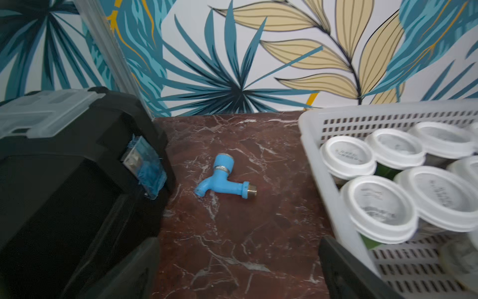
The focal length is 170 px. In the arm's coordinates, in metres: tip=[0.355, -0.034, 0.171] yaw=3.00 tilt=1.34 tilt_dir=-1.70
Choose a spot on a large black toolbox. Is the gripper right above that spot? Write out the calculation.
Large black toolbox: at (65, 181)
Where the gripper would land: below the picture
Offset right in the picture ≈ -0.135 m
Offset up in the picture ≈ 0.043 m
Picture right, in the arm's axes = (cos(yaw), sin(yaw)) = (cos(3.00), sin(3.00)) = (-0.990, 0.141)
Picture up, in the arm's axes = (-sin(yaw), cos(yaw)) = (-0.141, -0.990)
Move = offset right × picture right + offset up × picture up = -0.135 × (-0.990, 0.141) + 0.043 × (-0.141, -0.990) = (0.128, -0.062) m
New position = tip + move = (0.355, -0.034) + (0.128, -0.062) = (0.483, -0.096) m
Length of the move = √(0.128² + (-0.062)²) = 0.142 m
Lined up (within 0.02 m)? 0.142 ≥ 0.02, so no
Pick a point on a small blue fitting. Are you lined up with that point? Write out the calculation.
Small blue fitting: at (222, 178)
Where the gripper would land: below the picture
Offset right in the picture ≈ -0.033 m
Offset up in the picture ≈ 0.156 m
Picture right, in the arm's axes = (cos(yaw), sin(yaw)) = (cos(3.00), sin(3.00)) = (-0.990, 0.141)
Picture up, in the arm's axes = (-sin(yaw), cos(yaw)) = (-0.141, -0.990)
Move = offset right × picture right + offset up × picture up = -0.033 × (-0.990, 0.141) + 0.156 × (-0.141, -0.990) = (0.011, -0.159) m
New position = tip + move = (0.355, -0.034) + (0.011, -0.159) = (0.366, -0.193) m
Length of the move = √(0.011² + (-0.159)²) = 0.159 m
Lined up (within 0.02 m)? 0.159 ≥ 0.02, so no
